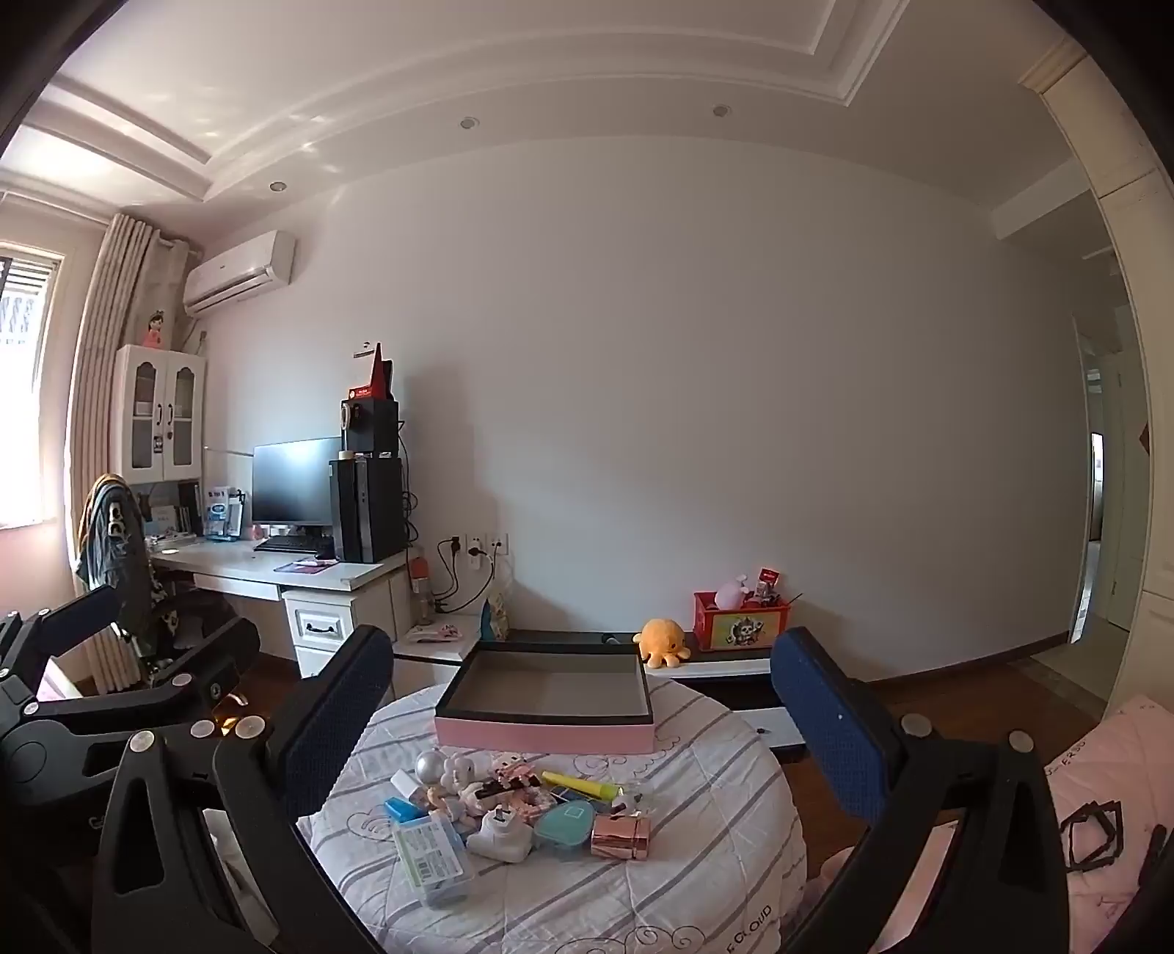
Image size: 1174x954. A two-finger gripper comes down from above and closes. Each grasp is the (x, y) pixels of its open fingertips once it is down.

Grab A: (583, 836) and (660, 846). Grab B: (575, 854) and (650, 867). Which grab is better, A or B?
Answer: A

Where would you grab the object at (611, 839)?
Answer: [[588, 825], [660, 837]]

